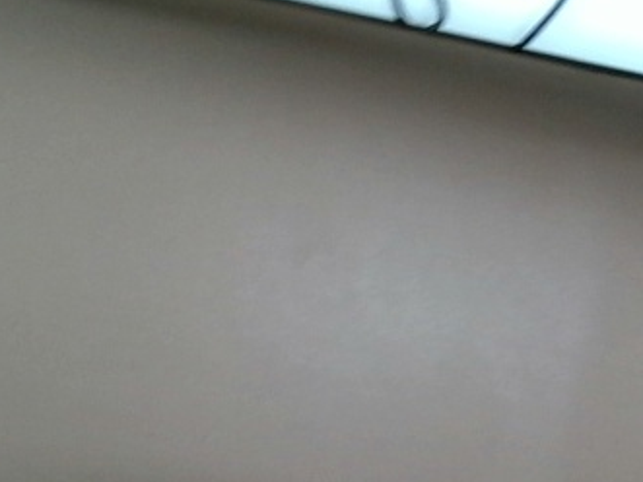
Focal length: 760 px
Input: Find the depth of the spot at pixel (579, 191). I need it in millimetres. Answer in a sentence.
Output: The estimated depth of the spot at pixel (579, 191) from the camera is 598 mm.
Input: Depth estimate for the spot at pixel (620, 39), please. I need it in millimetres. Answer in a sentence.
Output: The distance from the camera to the spot at pixel (620, 39) is 620 mm.
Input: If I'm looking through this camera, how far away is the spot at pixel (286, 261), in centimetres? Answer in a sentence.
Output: In camera coordinates, the spot at pixel (286, 261) has a depth of 60.3 cm.
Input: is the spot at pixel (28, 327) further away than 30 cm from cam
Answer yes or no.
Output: yes
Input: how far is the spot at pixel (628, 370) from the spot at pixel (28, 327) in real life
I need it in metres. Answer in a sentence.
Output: The distance of the spot at pixel (28, 327) from the spot at pixel (628, 370) is about 0.473 m.
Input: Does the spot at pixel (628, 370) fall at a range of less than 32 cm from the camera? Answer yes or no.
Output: no
